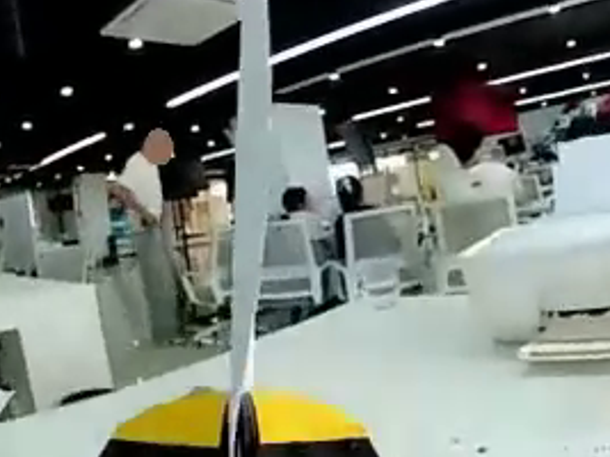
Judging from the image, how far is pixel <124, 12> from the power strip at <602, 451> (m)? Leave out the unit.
3.46
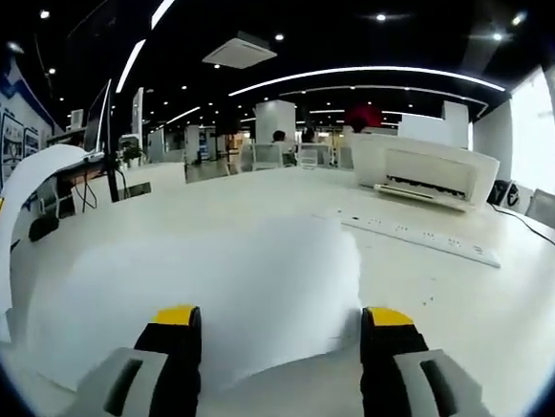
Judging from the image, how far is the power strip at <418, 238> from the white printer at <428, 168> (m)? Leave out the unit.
0.31
